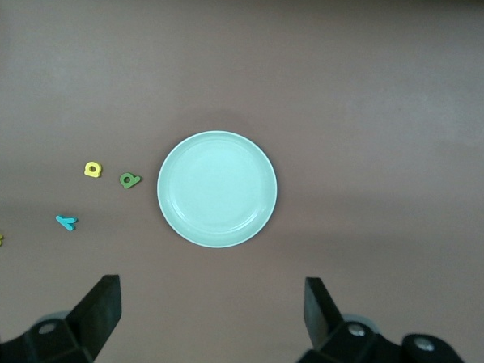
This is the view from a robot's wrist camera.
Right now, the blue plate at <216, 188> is 38.2 cm from the gripper tips.
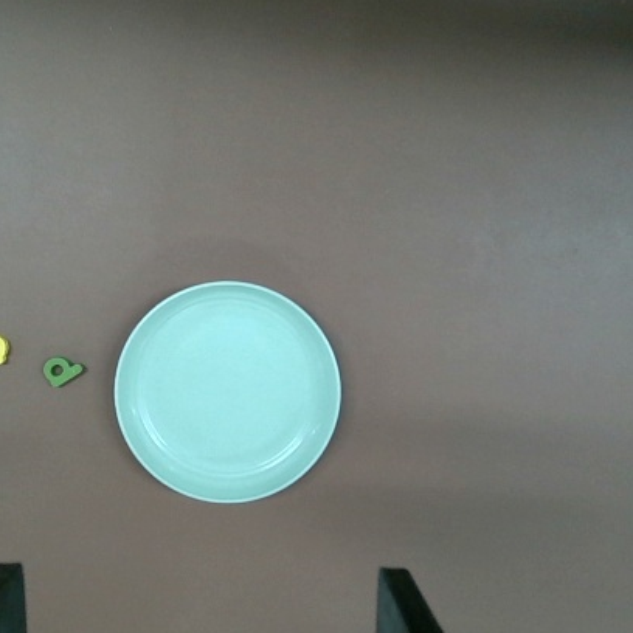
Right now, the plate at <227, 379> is 38.9 cm from the gripper tips.
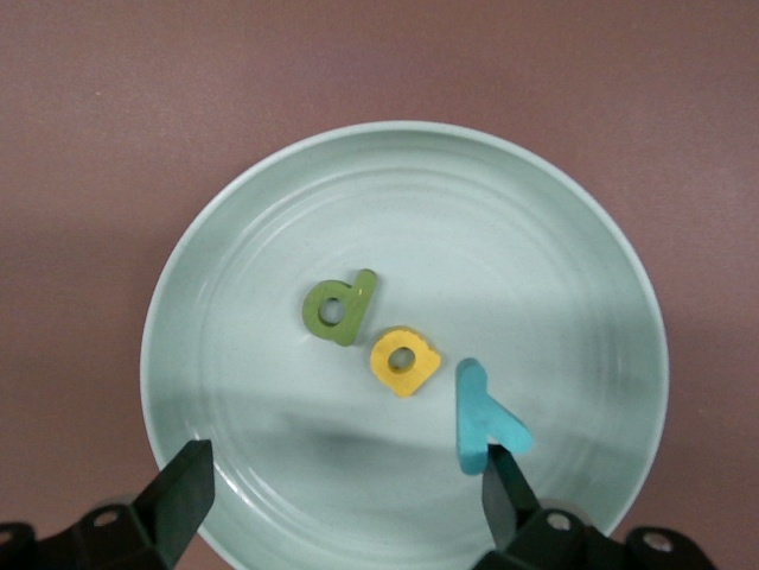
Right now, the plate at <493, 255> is 9.4 cm from the gripper tips.
